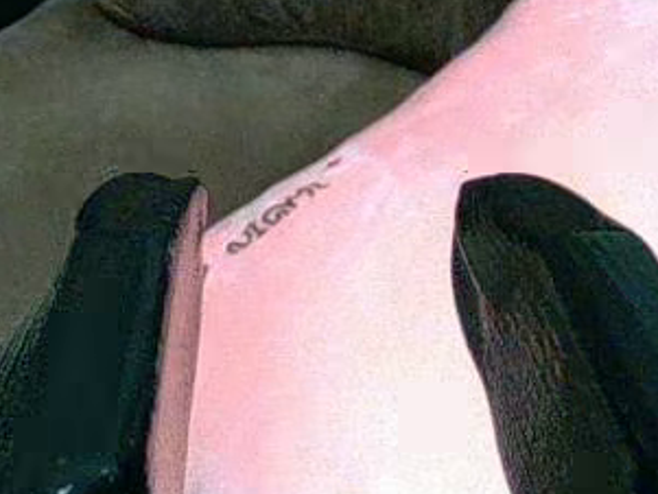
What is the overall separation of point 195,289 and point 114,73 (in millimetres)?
566

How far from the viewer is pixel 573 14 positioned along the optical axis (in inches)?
18.00

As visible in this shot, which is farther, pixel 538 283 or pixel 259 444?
pixel 259 444

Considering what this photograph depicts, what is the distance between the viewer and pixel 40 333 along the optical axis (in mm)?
69

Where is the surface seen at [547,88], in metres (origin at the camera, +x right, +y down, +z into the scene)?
(0.105, -0.077, 0.432)

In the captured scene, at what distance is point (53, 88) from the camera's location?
2.006 feet

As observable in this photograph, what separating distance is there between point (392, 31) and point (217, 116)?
0.14 metres

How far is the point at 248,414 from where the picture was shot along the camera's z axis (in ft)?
1.23

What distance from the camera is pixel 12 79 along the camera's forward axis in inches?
24.51

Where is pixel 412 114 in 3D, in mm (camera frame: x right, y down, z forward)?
(41, -67, 447)

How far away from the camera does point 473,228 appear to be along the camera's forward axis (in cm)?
9.6

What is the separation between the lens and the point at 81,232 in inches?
3.22

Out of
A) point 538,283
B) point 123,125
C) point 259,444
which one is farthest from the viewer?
point 123,125

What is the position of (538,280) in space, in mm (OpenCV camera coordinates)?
(18, 3, 80)

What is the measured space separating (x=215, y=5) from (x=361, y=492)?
39.3 cm

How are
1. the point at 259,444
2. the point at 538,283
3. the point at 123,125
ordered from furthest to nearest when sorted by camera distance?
the point at 123,125 → the point at 259,444 → the point at 538,283

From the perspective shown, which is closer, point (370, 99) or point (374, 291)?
point (374, 291)

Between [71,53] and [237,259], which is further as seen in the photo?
[71,53]

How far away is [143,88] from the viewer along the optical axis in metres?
0.62

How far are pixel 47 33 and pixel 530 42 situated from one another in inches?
15.26

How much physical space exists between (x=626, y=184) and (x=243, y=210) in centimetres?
17.5

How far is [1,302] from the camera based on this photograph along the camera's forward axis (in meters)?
0.50

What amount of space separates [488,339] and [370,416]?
27.2cm
